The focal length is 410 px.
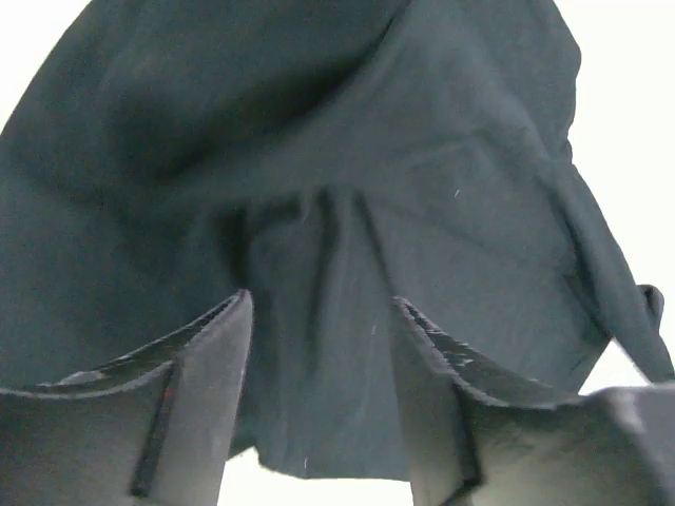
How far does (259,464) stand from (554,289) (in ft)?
1.07

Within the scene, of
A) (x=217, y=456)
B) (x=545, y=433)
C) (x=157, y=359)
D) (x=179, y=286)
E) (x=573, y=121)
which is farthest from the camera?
(x=573, y=121)

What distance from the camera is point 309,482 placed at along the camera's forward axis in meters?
0.33

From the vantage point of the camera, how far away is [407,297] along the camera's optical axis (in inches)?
12.18

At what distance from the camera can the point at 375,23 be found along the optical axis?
0.22 m

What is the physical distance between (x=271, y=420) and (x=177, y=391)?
0.721ft

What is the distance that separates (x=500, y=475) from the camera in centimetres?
5.6

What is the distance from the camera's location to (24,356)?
0.617 feet

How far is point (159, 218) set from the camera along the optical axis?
19.6cm

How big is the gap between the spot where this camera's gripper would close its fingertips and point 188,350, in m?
0.06

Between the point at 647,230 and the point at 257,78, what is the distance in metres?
0.50

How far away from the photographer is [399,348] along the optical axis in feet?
0.42

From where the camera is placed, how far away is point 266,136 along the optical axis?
0.21 metres

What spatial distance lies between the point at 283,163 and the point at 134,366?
15.5 centimetres

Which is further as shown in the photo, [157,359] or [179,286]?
[179,286]

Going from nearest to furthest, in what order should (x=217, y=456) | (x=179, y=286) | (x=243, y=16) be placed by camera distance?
1. (x=217, y=456)
2. (x=243, y=16)
3. (x=179, y=286)

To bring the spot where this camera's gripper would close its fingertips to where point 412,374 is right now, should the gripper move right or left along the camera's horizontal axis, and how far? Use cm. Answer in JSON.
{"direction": "right", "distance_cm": 2.5}

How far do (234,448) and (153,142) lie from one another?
20.2 cm

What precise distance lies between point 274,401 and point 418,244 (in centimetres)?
14.7

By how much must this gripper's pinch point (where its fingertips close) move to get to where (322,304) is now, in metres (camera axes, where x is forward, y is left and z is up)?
(0.119, 0.003, -0.014)

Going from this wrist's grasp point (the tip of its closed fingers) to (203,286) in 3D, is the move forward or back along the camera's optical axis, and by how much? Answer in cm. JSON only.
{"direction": "forward", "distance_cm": 7.1}

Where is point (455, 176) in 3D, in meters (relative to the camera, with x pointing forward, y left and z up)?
(0.289, -0.083, 0.055)

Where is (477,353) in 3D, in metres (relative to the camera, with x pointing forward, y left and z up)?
(0.092, -0.032, -0.022)

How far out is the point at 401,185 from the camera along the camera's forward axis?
10.50 inches

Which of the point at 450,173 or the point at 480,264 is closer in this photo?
the point at 450,173

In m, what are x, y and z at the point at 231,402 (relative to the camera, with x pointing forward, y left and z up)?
(0.123, 0.031, -0.044)

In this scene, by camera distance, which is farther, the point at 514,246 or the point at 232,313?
the point at 514,246
